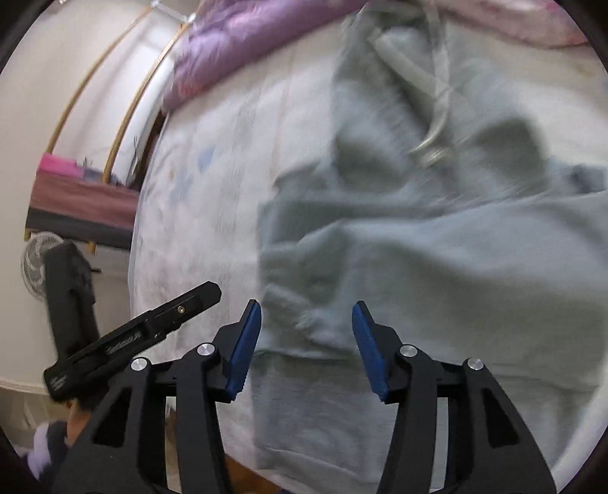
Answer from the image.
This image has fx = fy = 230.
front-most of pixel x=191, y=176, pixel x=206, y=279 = Pixel x=206, y=279.
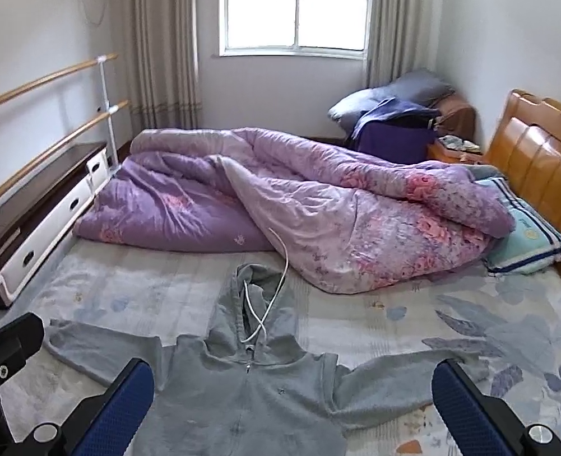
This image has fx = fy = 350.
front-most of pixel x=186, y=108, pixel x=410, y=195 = Pixel x=410, y=195.
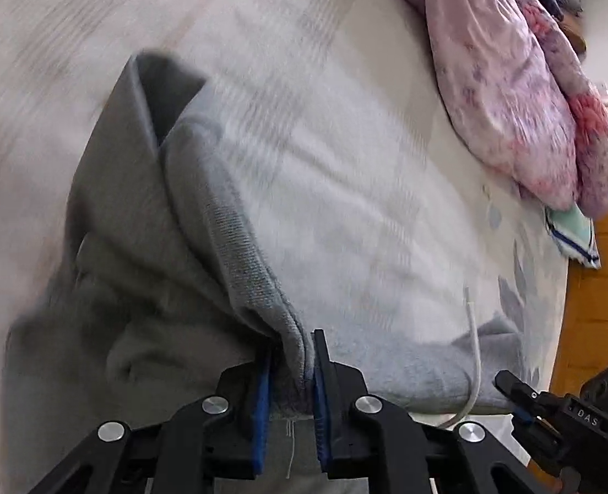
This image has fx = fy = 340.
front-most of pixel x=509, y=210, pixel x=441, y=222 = Pixel x=441, y=222.
